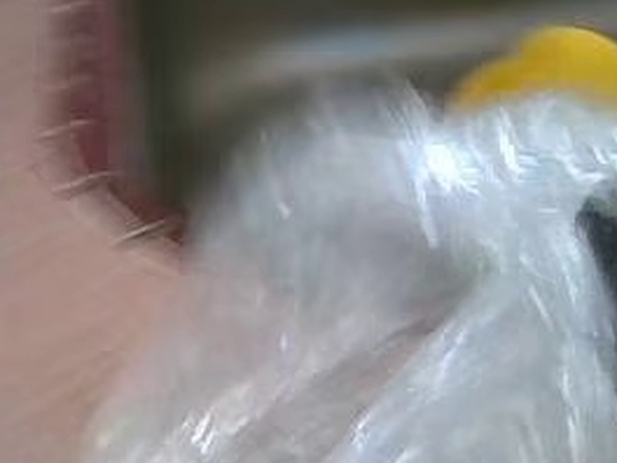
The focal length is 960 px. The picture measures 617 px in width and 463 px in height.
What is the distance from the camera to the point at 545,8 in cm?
49.0

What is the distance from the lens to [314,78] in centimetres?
46.9

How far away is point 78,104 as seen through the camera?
0.715ft

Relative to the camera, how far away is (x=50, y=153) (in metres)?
0.203

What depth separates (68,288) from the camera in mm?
170

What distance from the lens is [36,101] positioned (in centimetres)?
22.0

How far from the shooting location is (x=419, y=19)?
1.577ft
